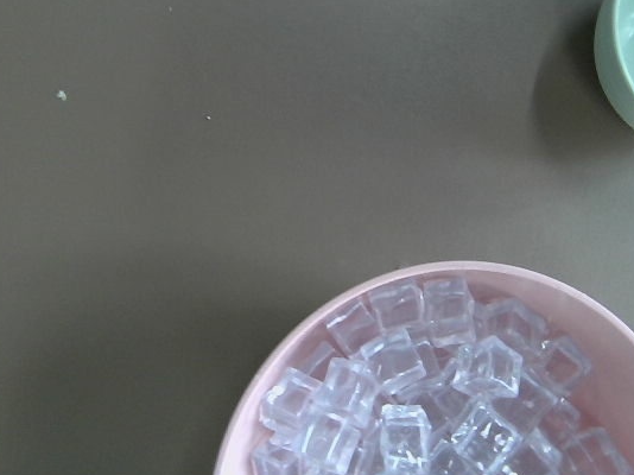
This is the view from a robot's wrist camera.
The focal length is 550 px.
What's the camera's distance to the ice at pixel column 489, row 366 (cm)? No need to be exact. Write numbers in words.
Twenty-six centimetres
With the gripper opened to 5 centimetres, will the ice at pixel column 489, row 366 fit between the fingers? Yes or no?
Yes
